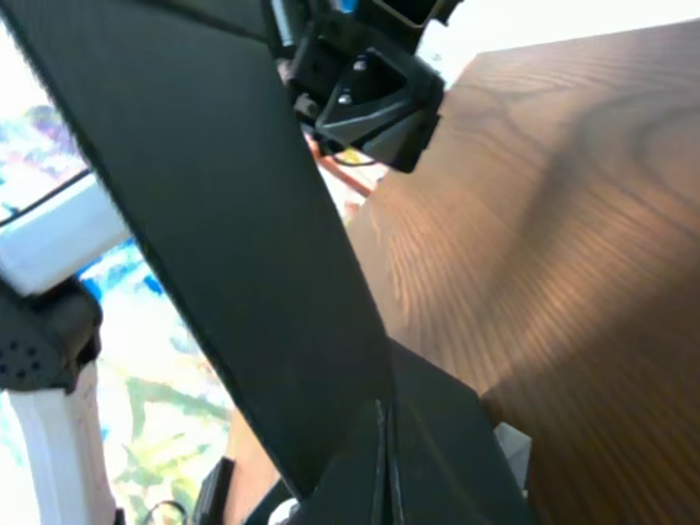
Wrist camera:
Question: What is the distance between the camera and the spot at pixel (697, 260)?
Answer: roughly 9.1 inches

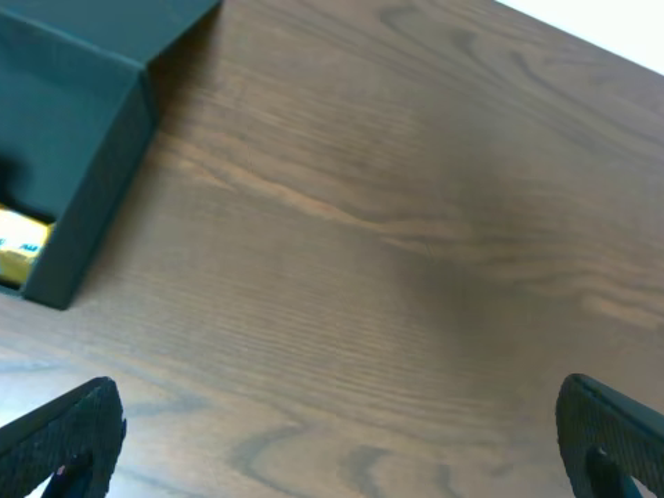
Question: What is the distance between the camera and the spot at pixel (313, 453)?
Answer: roughly 14.4 inches

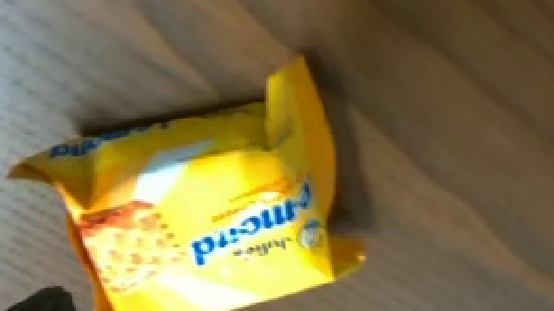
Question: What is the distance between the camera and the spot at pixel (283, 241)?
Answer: roughly 6.1 inches

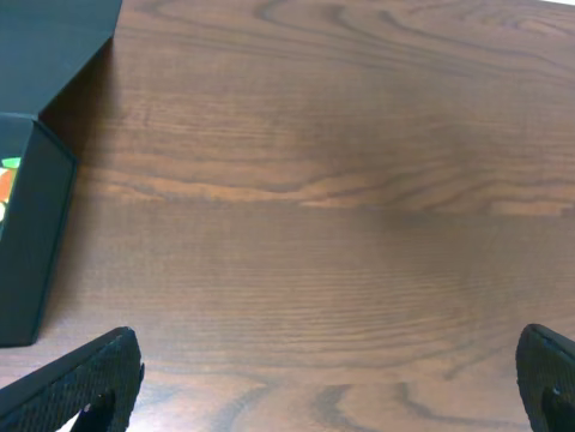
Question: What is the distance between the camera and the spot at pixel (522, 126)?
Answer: roughly 18.9 inches

